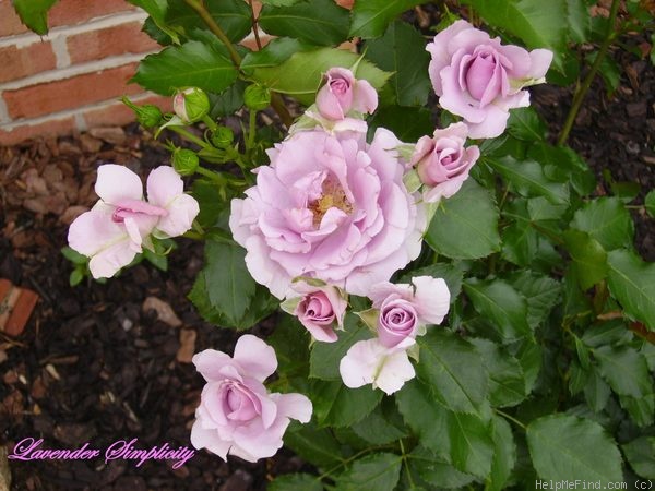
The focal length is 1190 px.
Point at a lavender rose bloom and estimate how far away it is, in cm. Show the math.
Pixel: (328, 214)
Opposite edges: (234, 234), (413, 196)
Apparent span = sqrt((413 - 234)**2 + (234 - 196)**2) = 183 px
Actual span ~ 8.8 cm
Distance from the camera = focal length * actual span / apparent span = 1190 * 8.8 / 183 = 57.2 cm
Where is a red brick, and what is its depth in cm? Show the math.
Pixel: (70, 92)
Opposite edges: (7, 107), (133, 73)
Apparent span = sqrt((133 - 7)**2 + (107 - 73)**2) = 131 px
Actual span ~ 12.9 cm
Distance from the camera = focal length * actual span / apparent span = 1190 * 12.9 / 131 = 117.2 cm
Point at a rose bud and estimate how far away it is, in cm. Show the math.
Pixel: (483, 76)
Opposite edges: (426, 48), (528, 97)
Apparent span = sqrt((528 - 426)**2 + (97 - 48)**2) = 113 px
Actual span ~ 5.6 cm
Distance from the camera = focal length * actual span / apparent span = 1190 * 5.6 / 113 = 59.0 cm
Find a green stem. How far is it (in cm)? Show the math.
Pixel: (190, 136)
Opposite edges: (168, 127), (212, 147)
Apparent span = sqrt((212 - 168)**2 + (147 - 127)**2) = 48 px
Actual span ~ 2.6 cm
Distance from the camera = focal length * actual span / apparent span = 1190 * 2.6 / 48 = 64.5 cm
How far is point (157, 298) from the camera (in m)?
1.143
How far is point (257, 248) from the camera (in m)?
0.576
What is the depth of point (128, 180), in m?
0.606
